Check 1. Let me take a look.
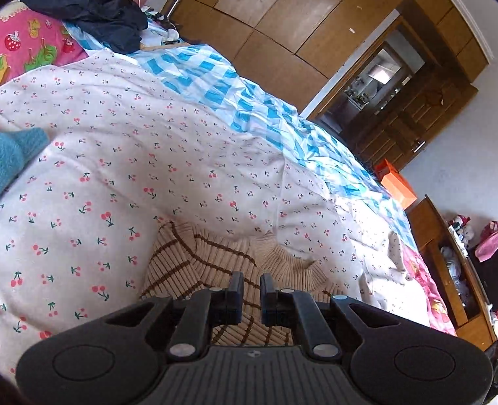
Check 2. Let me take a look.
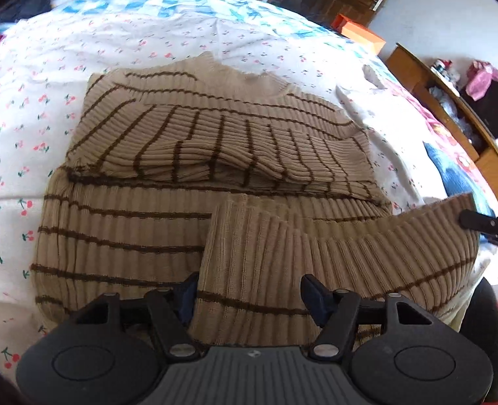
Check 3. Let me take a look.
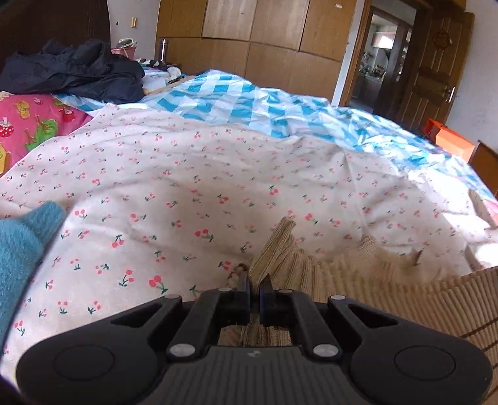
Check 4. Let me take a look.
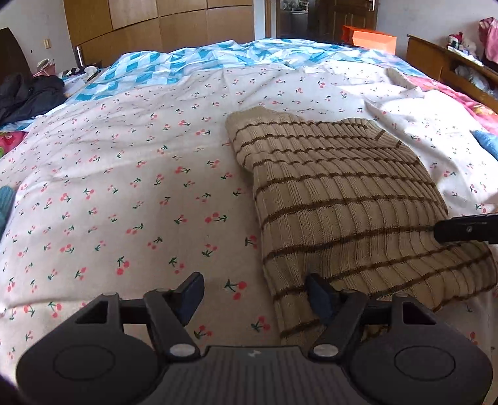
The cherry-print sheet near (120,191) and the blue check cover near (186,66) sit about 22 inches from each other.
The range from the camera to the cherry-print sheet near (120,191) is 10 inches.
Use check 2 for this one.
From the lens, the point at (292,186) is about 9 inches away.
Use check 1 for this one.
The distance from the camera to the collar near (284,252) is 14 inches.
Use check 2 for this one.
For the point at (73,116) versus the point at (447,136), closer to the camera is the point at (73,116).
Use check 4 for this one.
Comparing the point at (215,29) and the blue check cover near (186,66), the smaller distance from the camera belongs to the blue check cover near (186,66).
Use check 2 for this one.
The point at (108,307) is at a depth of 3 inches.
